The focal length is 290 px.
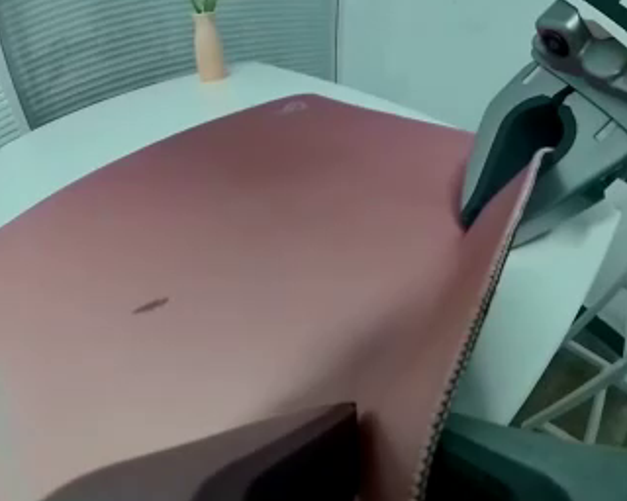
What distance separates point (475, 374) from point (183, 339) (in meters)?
0.15

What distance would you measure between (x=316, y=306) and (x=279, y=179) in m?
0.12

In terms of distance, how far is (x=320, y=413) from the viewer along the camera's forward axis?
3.44 inches

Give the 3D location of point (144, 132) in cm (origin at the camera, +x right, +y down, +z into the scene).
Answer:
(-23.8, -16.2, 38.0)

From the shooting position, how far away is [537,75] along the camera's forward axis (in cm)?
13.1

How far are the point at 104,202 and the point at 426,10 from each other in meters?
1.05

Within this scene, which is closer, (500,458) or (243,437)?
(500,458)

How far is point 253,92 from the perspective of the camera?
1.552ft

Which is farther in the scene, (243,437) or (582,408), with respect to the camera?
(582,408)

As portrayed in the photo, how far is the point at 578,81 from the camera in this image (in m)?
0.10

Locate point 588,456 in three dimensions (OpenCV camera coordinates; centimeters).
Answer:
(5.7, 4.6, 3.9)

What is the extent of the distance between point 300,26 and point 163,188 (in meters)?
1.04

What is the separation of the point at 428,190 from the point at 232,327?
0.17m

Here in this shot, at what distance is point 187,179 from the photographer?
241mm

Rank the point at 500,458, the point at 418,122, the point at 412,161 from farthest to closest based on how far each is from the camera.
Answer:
the point at 418,122 → the point at 412,161 → the point at 500,458

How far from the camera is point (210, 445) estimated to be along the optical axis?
0.219ft

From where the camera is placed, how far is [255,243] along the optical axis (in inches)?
7.00

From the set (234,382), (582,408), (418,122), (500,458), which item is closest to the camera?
(500,458)

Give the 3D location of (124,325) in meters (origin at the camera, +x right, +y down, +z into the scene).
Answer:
(-0.107, 0.041, 0.155)

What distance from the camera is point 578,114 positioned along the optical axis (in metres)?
0.10

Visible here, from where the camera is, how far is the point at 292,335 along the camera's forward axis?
14.1 cm

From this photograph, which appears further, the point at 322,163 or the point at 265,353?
the point at 322,163

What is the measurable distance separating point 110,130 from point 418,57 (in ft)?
3.08
